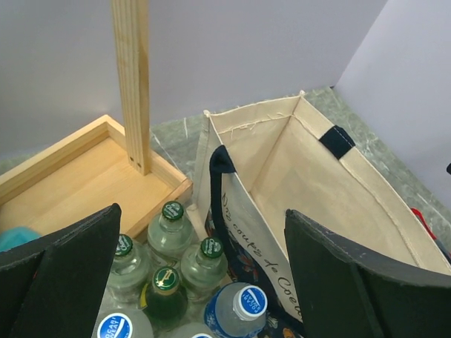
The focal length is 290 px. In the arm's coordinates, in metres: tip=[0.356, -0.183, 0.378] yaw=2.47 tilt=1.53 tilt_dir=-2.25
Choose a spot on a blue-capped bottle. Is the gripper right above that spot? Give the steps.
Blue-capped bottle: pixel (122, 333)
Spot straight below the gripper: (170, 319)
Offset right in the picture ≈ -0.044 m
Offset up in the picture ≈ -0.033 m
Picture right, in the arm's axes = (cos(yaw), sin(yaw)) = (cos(2.47), sin(2.47)) = (-0.783, 0.622)
Picture up, in the arm's axes = (-sin(yaw), cos(yaw)) = (-0.622, -0.783)
Move = offset right × picture right + offset up × picture up = -0.044 × (-0.783, 0.622) + (-0.033) × (-0.622, -0.783) = (0.055, -0.002) m
New position = tip + move = (0.356, -0.183) + (0.055, -0.002) = (0.411, -0.185) m
Distance to move = √(0.055² + (-0.002)²) = 0.055 m
Lined up (within 0.02 m)? 0.055 ≥ 0.02, so no
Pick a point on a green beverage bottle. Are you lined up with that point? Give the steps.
Green beverage bottle: pixel (170, 230)
Spot straight below the gripper: (170, 319)
Offset right in the picture ≈ -0.011 m
Offset up in the picture ≈ 0.100 m
Picture right, in the arm's axes = (cos(yaw), sin(yaw)) = (cos(2.47), sin(2.47)) = (-0.783, 0.622)
Picture up, in the arm's axes = (-sin(yaw), cos(yaw)) = (-0.622, -0.783)
Move = offset right × picture right + offset up × picture up = -0.011 × (-0.783, 0.622) + 0.100 × (-0.622, -0.783) = (-0.054, -0.085) m
New position = tip + move = (0.356, -0.183) + (-0.054, -0.085) = (0.302, -0.268) m
Distance to move = √((-0.054)² + (-0.085)²) = 0.101 m
Lined up (within 0.02 m)? 0.101 ≥ 0.02, so no
